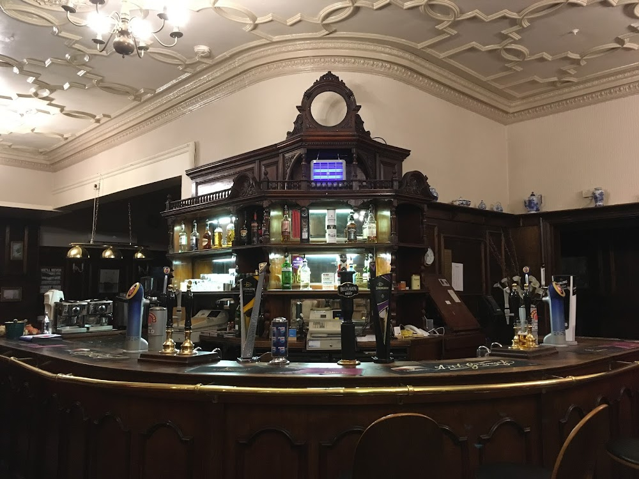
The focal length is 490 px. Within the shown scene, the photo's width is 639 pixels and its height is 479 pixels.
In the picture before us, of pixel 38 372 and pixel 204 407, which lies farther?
pixel 38 372

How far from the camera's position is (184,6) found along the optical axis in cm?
494

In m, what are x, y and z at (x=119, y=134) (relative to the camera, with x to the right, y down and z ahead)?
(-3.47, -1.82, 8.47)

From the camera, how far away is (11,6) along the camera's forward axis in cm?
498

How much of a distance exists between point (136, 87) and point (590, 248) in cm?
738

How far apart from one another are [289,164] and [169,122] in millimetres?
2936

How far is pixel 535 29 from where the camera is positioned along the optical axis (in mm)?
5449

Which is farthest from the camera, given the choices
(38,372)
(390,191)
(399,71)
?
(399,71)

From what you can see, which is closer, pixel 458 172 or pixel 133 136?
pixel 458 172

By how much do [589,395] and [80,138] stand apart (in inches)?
359

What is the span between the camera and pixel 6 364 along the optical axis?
400 cm

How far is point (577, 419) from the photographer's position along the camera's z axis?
276cm

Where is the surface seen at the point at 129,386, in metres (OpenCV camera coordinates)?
(-0.96, 0.75, 2.47)

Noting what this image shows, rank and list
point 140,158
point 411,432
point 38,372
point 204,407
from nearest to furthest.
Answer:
1. point 411,432
2. point 204,407
3. point 38,372
4. point 140,158

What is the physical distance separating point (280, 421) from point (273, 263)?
9.32 ft

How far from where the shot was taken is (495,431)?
246 cm

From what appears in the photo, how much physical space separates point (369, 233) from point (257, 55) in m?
2.62

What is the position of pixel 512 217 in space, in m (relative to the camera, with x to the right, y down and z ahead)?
(2.89, -0.33, 7.30)

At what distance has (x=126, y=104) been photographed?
24.6 ft

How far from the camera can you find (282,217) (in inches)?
205

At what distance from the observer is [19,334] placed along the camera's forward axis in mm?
4379

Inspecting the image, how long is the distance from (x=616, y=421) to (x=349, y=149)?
345 centimetres
